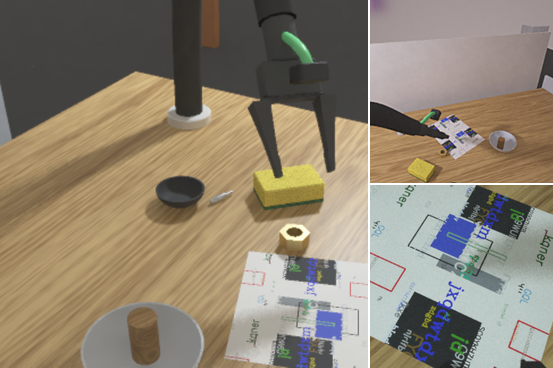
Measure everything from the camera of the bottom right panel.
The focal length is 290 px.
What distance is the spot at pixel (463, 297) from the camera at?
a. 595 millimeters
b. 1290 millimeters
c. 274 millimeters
c. 274 millimeters
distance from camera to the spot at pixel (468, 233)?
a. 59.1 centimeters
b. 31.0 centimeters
b. 31.0 centimeters
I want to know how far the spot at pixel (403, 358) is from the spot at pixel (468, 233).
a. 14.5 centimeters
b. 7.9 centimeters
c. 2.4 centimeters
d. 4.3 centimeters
a. 14.5 centimeters
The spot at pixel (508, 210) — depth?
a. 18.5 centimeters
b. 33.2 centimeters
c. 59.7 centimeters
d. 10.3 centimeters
b. 33.2 centimeters
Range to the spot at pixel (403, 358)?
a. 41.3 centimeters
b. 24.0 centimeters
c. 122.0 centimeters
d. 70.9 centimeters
b. 24.0 centimeters
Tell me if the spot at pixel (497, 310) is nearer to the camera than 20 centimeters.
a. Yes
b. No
b. No
